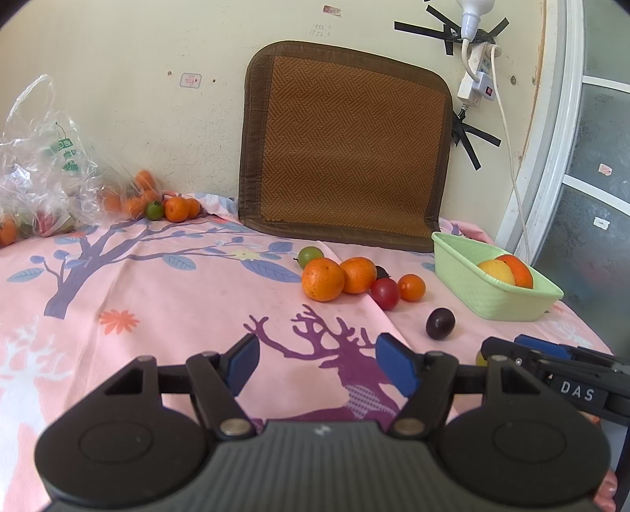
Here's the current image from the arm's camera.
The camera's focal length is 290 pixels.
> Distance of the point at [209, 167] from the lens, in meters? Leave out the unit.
0.429
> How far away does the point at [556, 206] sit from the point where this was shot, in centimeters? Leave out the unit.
50.6
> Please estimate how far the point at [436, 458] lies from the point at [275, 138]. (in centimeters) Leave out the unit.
46.1
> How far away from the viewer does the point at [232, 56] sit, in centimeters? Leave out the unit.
34.8
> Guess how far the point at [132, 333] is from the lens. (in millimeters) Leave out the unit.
164
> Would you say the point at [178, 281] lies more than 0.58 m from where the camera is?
No.
